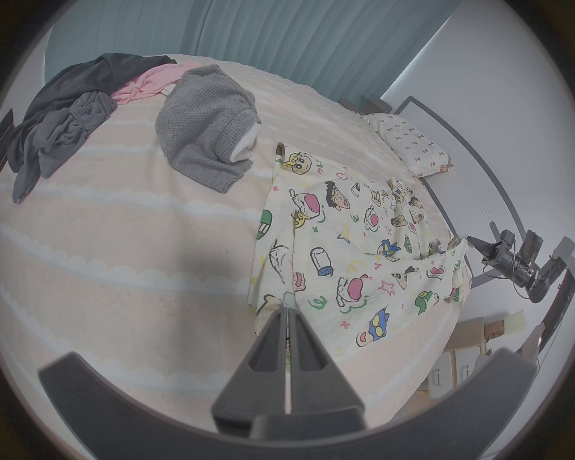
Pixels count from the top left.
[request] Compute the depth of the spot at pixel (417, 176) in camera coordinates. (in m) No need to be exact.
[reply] About 0.74 m
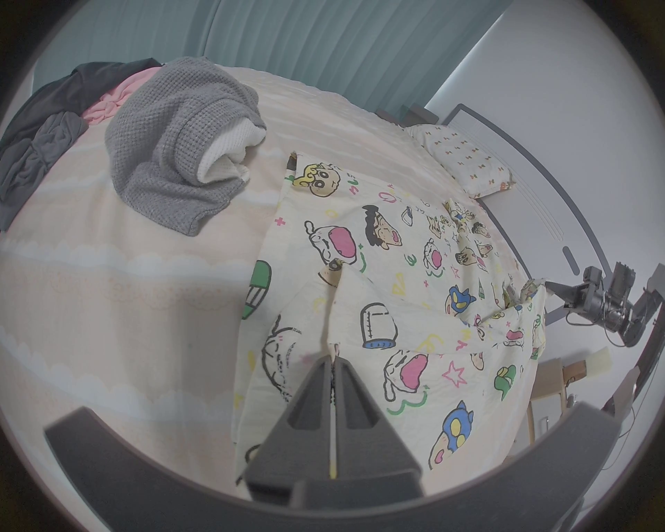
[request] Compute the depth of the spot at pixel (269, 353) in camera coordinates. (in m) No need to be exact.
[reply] About 0.08 m
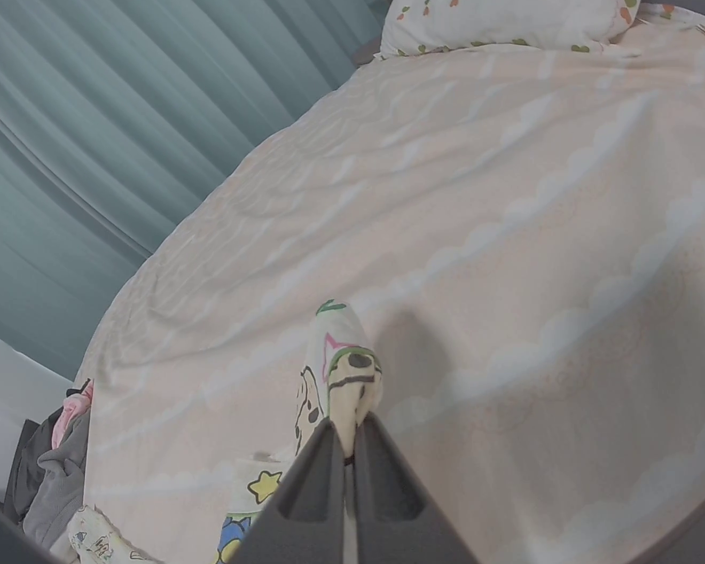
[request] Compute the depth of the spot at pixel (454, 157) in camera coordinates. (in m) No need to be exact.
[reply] About 0.21 m
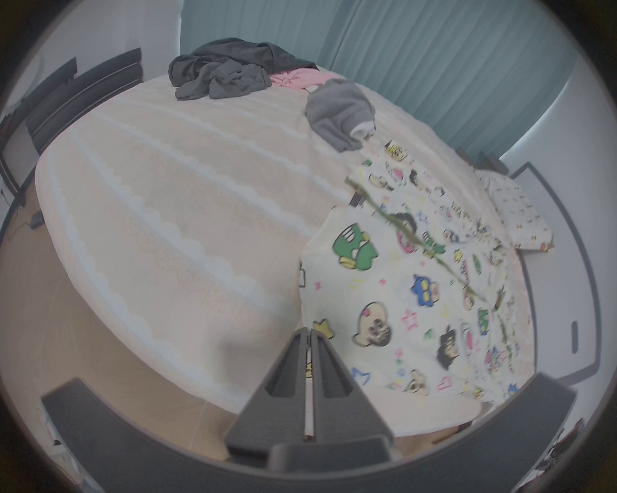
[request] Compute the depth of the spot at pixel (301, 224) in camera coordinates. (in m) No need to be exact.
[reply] About 0.16 m
